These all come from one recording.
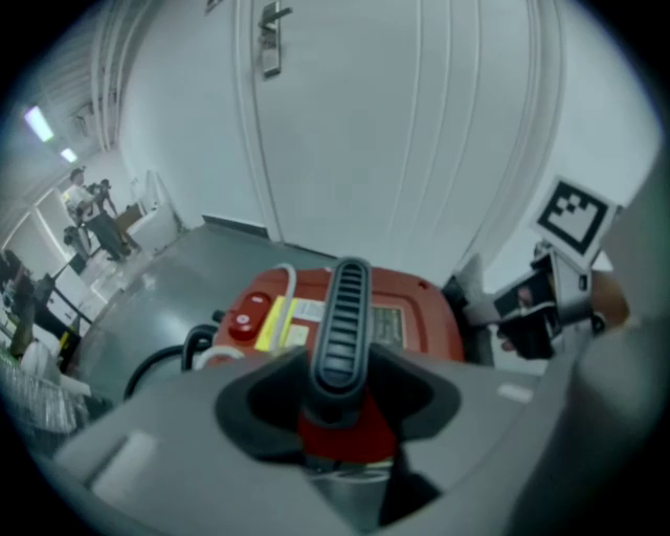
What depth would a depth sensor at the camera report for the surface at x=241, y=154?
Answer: 601mm
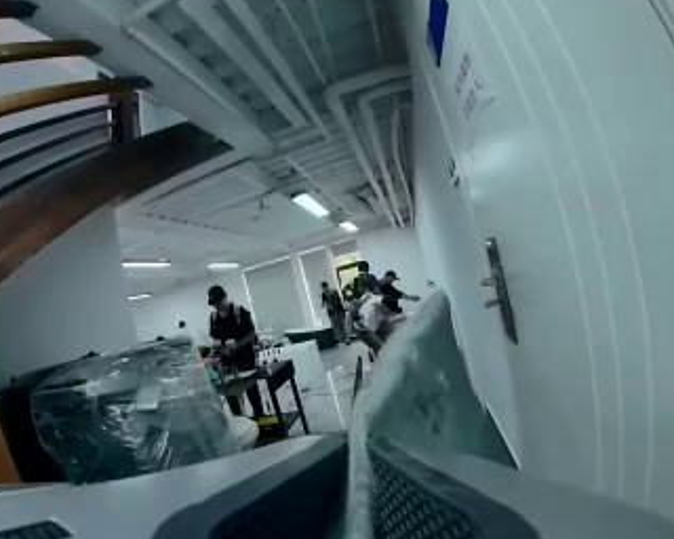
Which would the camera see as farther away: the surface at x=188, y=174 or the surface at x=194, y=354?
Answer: the surface at x=188, y=174
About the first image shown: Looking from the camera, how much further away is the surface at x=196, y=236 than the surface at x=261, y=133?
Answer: 584mm
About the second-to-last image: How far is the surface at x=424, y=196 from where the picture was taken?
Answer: 452mm
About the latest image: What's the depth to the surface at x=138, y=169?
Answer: 1313mm
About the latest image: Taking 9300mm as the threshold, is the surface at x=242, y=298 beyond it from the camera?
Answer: no
